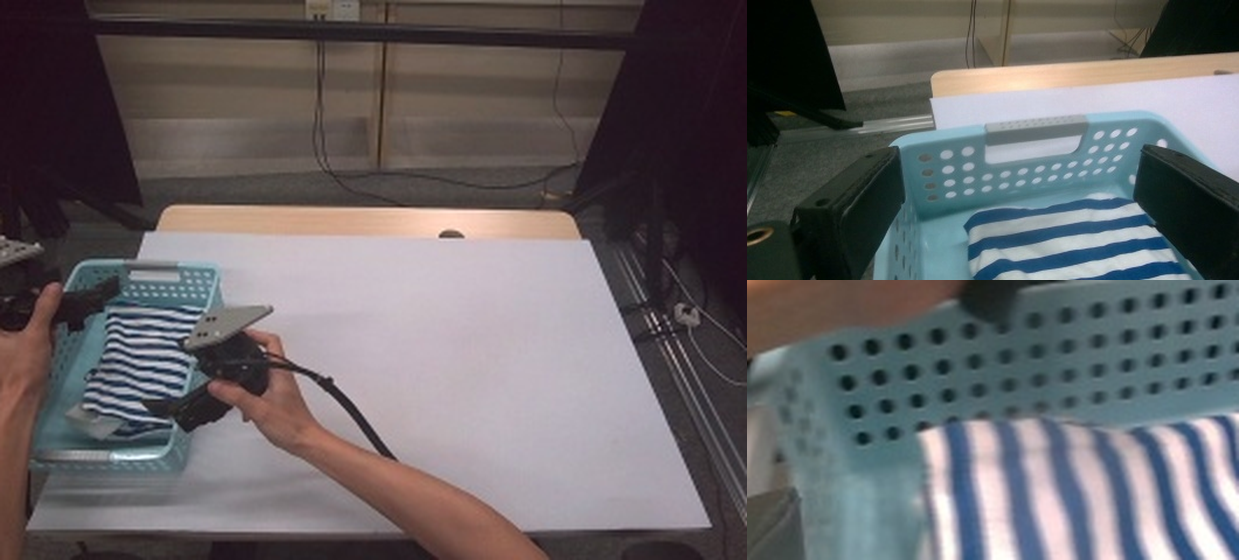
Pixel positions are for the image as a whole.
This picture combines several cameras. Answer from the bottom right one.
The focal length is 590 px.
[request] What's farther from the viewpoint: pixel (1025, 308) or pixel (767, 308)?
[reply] pixel (1025, 308)
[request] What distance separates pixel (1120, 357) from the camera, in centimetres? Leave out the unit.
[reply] 29.6
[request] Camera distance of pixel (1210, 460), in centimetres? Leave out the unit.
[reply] 22.4
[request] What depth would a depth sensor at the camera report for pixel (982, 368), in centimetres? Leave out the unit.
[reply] 28.7
